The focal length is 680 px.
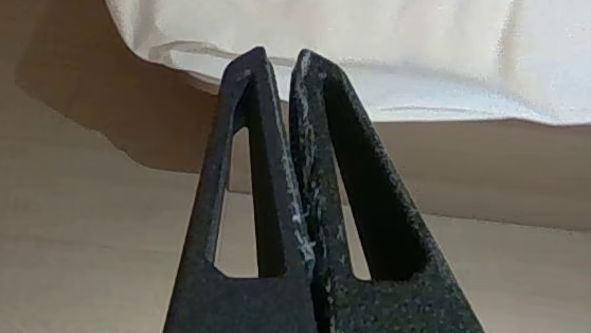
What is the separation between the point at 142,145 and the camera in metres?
1.155

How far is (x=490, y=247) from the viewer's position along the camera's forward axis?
3.662 ft

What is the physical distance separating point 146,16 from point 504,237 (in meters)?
0.664

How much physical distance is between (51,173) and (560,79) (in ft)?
2.513

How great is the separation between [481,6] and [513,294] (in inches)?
18.80

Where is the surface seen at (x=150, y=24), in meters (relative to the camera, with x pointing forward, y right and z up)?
(0.833, -0.181, 0.176)

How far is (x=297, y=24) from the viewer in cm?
81.2

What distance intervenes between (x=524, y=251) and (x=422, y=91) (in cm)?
40.2

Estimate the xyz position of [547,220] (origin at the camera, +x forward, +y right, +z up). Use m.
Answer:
(1.145, 0.397, -0.082)

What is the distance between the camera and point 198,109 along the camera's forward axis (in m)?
1.211

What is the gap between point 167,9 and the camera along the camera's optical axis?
2.659 feet

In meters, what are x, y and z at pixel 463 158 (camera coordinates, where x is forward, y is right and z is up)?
(1.040, 0.244, 0.014)

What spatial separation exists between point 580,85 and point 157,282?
617 mm

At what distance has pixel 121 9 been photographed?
82.3 cm

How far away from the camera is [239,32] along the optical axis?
0.818m

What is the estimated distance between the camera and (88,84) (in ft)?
4.046

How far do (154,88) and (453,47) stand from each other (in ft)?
2.018

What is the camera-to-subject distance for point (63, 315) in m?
0.948
